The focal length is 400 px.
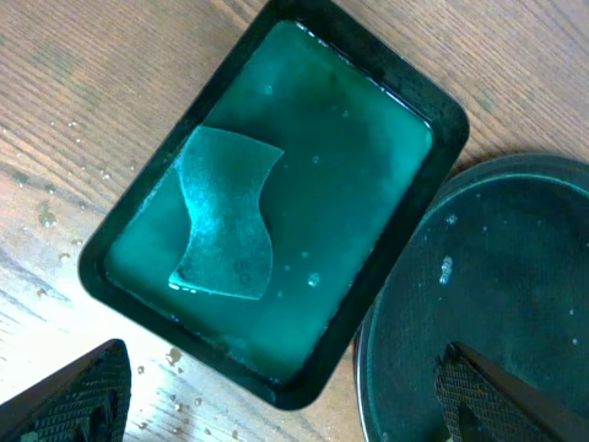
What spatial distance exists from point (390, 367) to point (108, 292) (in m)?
0.23

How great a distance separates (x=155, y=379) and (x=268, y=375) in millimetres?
84

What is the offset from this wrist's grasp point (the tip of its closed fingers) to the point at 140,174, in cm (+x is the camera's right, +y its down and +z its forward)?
(-9.9, -6.4, 16.6)

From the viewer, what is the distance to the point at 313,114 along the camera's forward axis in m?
0.33

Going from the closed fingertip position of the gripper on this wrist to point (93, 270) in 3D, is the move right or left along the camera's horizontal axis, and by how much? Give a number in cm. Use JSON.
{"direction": "left", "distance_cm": 13.3}

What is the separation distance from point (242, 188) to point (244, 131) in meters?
0.05

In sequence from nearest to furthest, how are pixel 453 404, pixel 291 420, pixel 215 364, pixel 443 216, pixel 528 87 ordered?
pixel 453 404, pixel 215 364, pixel 291 420, pixel 443 216, pixel 528 87

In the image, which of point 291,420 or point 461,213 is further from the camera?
point 461,213

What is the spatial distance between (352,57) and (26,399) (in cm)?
33.3

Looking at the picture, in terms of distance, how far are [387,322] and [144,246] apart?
0.20 meters

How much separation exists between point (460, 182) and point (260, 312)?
0.668 ft

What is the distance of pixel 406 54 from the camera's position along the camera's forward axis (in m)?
0.36

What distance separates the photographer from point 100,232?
0.843ft

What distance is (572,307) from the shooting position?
0.38 m

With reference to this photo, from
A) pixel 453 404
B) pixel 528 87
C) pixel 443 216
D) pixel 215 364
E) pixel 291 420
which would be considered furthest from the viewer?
pixel 528 87

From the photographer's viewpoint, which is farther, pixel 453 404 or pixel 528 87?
pixel 528 87

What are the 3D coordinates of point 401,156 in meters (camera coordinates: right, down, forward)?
(0.093, -0.056, 0.348)

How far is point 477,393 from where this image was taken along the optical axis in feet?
0.26

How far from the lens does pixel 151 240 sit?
291mm

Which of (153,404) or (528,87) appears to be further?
(528,87)

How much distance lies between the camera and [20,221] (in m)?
0.27

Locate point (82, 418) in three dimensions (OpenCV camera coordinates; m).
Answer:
(-0.041, 0.038, 0.076)

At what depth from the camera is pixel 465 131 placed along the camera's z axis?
1.046 feet

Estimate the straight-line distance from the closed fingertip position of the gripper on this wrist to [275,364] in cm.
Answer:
22.7

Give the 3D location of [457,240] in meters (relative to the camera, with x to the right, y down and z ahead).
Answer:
(0.142, 0.017, 0.352)

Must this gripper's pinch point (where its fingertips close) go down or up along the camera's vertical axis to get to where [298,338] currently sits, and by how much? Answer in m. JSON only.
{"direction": "down", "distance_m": 0.059}

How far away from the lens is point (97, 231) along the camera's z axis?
0.25 m
